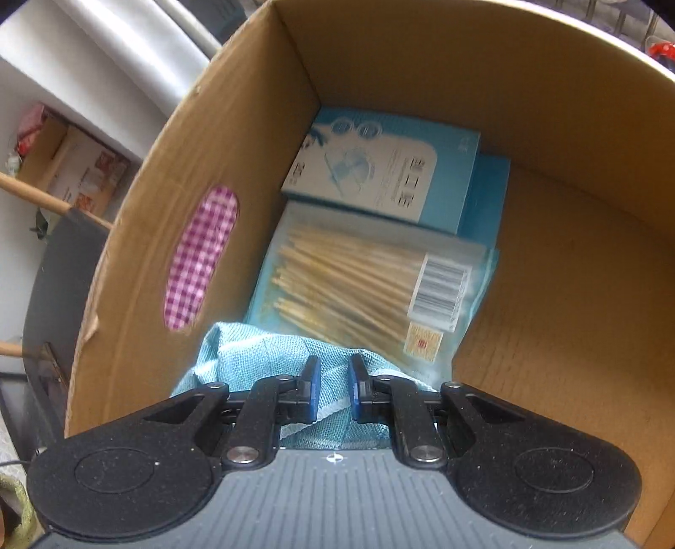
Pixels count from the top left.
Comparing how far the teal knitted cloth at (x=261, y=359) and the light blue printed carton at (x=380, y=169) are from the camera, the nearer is the teal knitted cloth.
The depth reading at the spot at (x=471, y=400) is 81 mm.
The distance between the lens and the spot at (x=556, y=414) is 134 mm.
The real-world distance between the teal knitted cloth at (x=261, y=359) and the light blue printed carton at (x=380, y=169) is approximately 117 mm.
